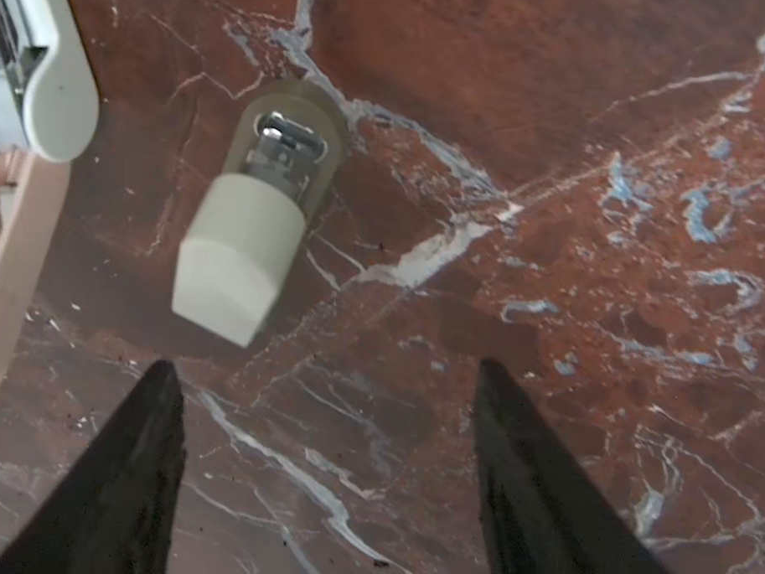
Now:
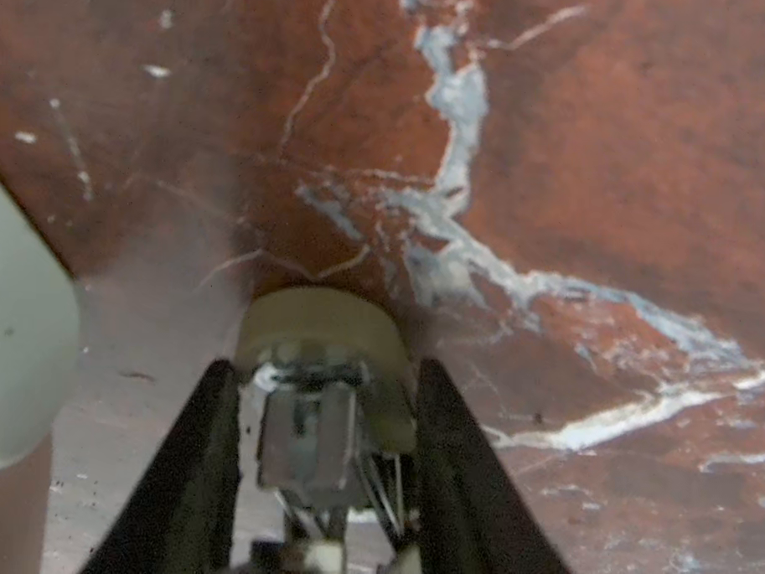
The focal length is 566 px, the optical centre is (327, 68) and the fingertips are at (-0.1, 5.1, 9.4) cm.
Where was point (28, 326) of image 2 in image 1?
[70, 96]
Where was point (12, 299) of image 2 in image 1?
[65, 70]
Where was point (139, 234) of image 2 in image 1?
[140, 55]
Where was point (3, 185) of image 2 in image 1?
[72, 13]
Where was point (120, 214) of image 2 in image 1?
[130, 39]
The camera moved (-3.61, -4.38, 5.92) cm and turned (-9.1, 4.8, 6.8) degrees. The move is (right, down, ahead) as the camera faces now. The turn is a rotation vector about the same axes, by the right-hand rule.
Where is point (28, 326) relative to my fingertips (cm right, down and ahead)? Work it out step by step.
Same point in image 1: (70, 96)
Lens distortion: small
With the camera's turn undone = (70, 96) rotated by (9.1, -4.8, -6.8) degrees = (10, 40)
Disparity in y = 40 − 326 = -286 px
Pixels from centre = 40 − 68 = -28 px
Depth = (focal length × move down − pixels from centre × move ahead) ÷ disparity = (566 × (-4.38) − (-28) × 5.92) ÷ (-286) = (-2479.08 − (-165.76)) ÷ (-286) = -2313.32 ÷ (-286) = 8.1 cm
Right of the camera ≈ -4.3 cm
Down from the camera ≈ 3.4 cm
Offset = (right, down, depth) − fingertips = (-4.3, 3.4, 8.1) − (-0.1, 5.1, 9.4) = (-4.2, -1.7, -1.3) cm
Would the fingertips close on that exact spot? no
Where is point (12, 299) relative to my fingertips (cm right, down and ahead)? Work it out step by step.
Same point in image 1: (65, 70)
Lens distortion: small
With the camera's turn undone = (65, 70) rotated by (9.1, -4.8, -6.8) degrees = (-1, 13)
Disparity in y = 13 − 299 = -286 px
Pixels from centre = 13 − 68 = -55 px
Depth = (focal length × move down − pixels from centre × move ahead) ÷ disparity = (566 × (-4.38) − (-55) × 5.92) ÷ (-286) = (-2479.08 − (-325.6)) ÷ (-286) = -2153.48 ÷ (-286) = 7.5 cm
Right of the camera ≈ -4.2 cm
Down from the camera ≈ 2.9 cm
Offset = (right, down, depth) − fingertips = (-4.2, 2.9, 7.5) − (-0.1, 5.1, 9.4) = (-4.1, -2.2, -1.9) cm
Would the fingertips close on that exact spot? no
